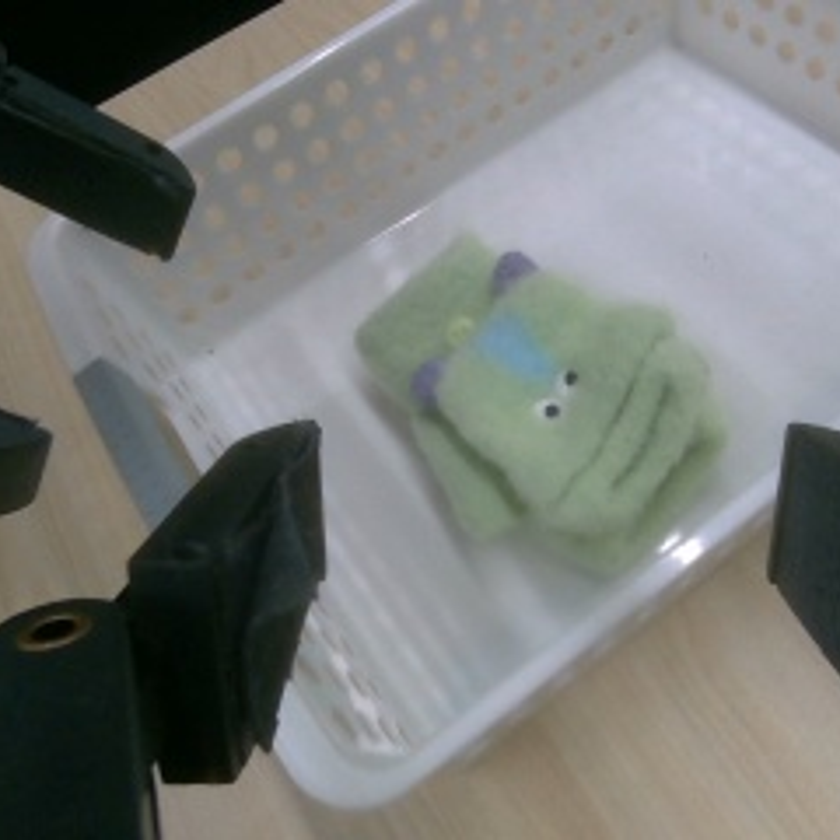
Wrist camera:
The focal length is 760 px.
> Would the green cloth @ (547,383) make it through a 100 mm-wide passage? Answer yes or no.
No.
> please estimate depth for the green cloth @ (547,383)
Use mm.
234 mm.
